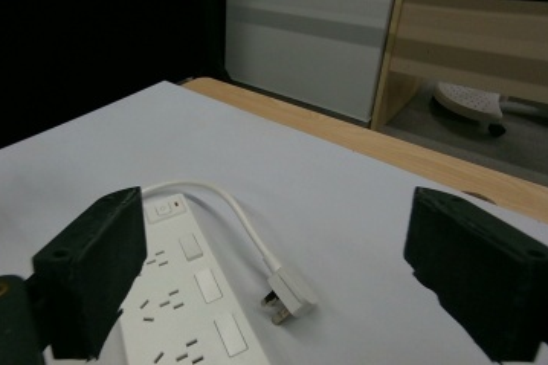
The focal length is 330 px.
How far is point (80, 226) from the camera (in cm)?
7.3
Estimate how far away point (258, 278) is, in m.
0.291
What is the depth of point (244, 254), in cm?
31.2
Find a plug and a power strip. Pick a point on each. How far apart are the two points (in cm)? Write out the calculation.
Plug: at (292, 293), depth ≈ 24.1 cm
Power strip: at (183, 323), depth ≈ 23.8 cm
Offset across the image ≈ 8.1 cm
Depth offset = 24.1 − 23.8 = 0.3 cm
Straight-line distance = √(offset across the image² + depth offset²) = √(8.1² + 0.3²) = 8.1 cm
